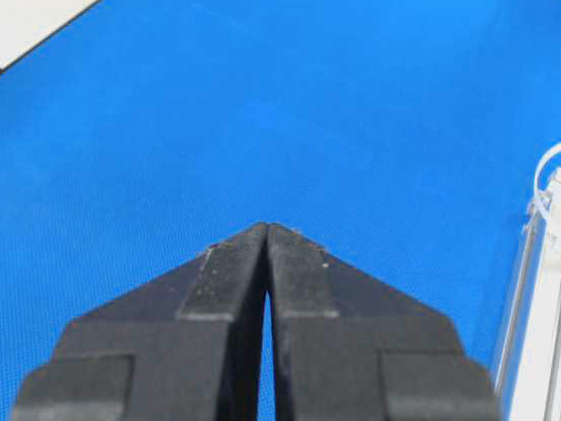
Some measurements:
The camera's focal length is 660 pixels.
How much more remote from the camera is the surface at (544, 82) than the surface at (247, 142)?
3.9 inches
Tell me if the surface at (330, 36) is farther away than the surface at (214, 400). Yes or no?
yes
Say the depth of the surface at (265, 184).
12.5 inches
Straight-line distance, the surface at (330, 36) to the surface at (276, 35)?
1.4 inches
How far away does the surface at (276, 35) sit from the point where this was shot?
15.6 inches
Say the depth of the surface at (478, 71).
16.6 inches
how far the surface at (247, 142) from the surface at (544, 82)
8.6 inches
